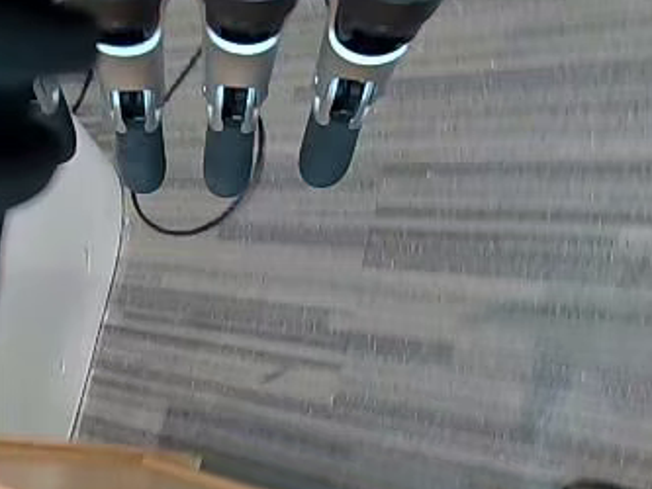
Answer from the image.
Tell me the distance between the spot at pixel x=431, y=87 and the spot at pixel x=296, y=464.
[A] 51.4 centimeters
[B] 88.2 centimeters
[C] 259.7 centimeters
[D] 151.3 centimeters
[A]
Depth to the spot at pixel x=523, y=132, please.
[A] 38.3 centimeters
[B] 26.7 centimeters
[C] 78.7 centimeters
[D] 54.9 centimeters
[C]
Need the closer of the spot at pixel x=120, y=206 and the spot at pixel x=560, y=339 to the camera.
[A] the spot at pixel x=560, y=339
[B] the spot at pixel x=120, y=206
[A]
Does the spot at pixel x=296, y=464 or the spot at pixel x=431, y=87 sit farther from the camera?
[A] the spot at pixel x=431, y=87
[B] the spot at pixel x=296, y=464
[A]
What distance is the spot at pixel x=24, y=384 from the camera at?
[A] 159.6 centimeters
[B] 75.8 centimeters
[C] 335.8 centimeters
[B]
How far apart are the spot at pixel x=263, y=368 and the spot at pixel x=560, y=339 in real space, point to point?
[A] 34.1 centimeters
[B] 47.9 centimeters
[A]
